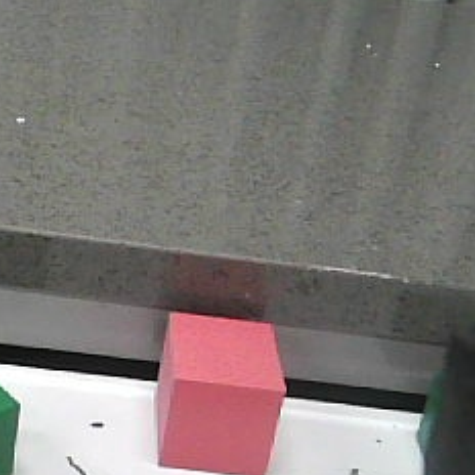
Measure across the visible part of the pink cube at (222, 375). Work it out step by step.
Physical size ≈ 8.2 cm
Endpoints: (211, 469), (230, 319)
Size in the image = √((230 - 211)² + (469 - 319)²) = 151 px
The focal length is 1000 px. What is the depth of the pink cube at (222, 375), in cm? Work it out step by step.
Depth = focal length × physical size / size in the image = 1000 × 8.2 / 151 = 54.3 cm
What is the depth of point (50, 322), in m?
0.60
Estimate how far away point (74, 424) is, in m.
0.57
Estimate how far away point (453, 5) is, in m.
1.13
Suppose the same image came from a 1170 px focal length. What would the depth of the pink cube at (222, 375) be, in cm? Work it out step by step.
Depth = focal length × physical size / size in the image = 1170 × 8.2 / 151 = 63.5 cm
